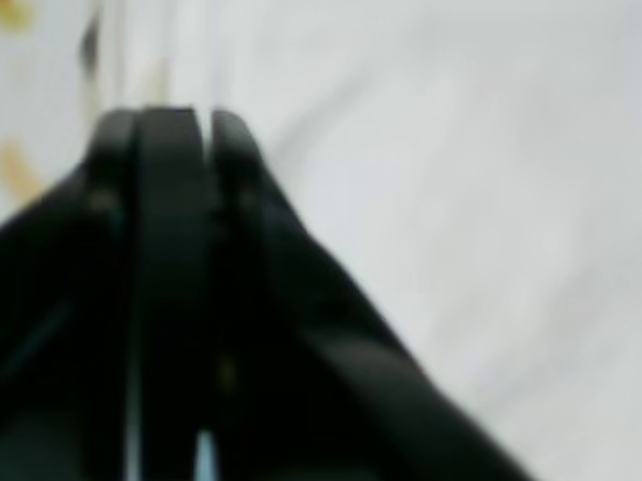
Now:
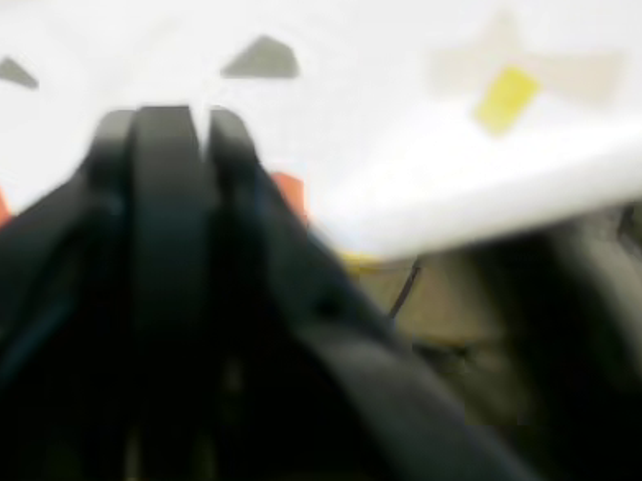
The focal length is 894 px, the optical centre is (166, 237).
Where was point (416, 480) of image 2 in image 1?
on the gripper
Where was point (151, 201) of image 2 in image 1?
on the gripper
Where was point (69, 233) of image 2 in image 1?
on the gripper
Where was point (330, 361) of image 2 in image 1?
on the gripper
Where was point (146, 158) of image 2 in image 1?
on the gripper
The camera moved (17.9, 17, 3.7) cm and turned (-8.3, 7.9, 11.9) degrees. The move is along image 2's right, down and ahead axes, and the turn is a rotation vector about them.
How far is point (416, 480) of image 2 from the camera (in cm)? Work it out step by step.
In image 1: it moves with the camera, so can't triangulate
Estimated depth ≈ 6.5 cm
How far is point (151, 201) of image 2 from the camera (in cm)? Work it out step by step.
In image 1: it moves with the camera, so can't triangulate
Estimated depth ≈ 9.8 cm
